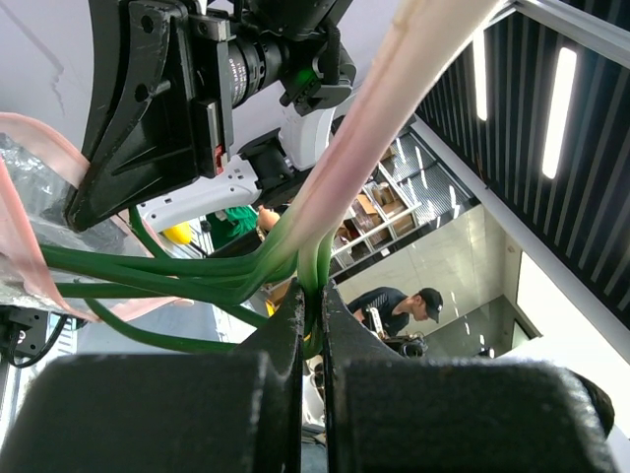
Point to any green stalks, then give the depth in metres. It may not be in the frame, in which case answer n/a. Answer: <198, 269>, 0.160 m
